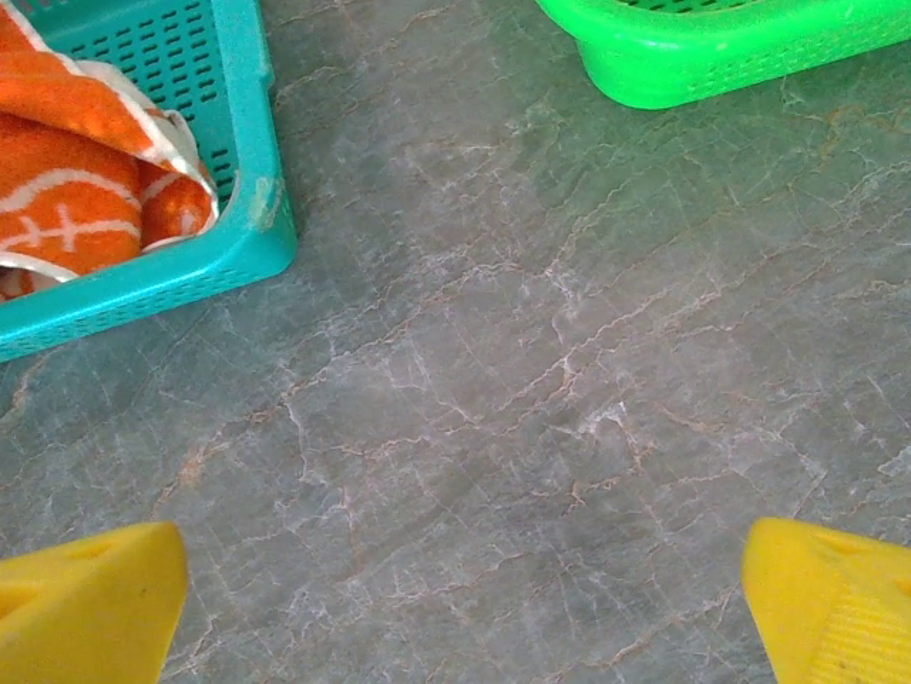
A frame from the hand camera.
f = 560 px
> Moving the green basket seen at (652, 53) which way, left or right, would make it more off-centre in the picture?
right
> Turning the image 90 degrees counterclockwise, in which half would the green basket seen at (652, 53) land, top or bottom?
top
